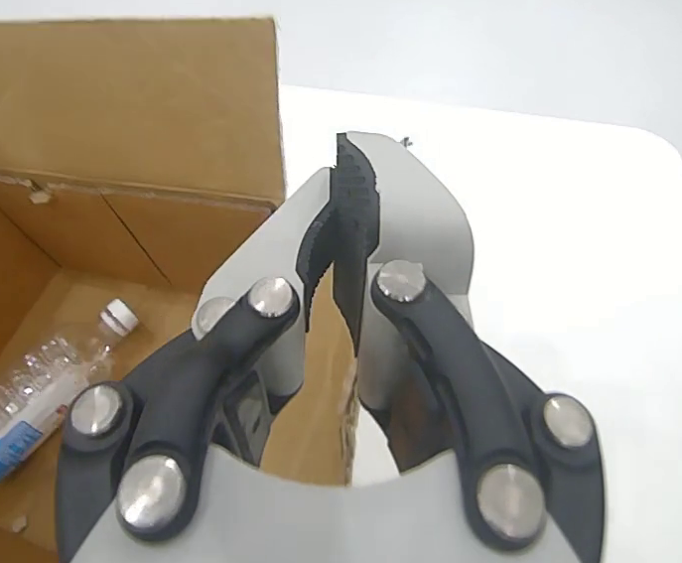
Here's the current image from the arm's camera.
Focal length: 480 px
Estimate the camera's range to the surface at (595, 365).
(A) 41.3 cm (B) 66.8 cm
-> (A) 41.3 cm
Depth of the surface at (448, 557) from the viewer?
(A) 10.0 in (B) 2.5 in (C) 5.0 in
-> (B) 2.5 in
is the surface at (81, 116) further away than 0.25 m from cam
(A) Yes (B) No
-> (A) Yes
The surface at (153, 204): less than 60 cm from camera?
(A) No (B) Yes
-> (B) Yes
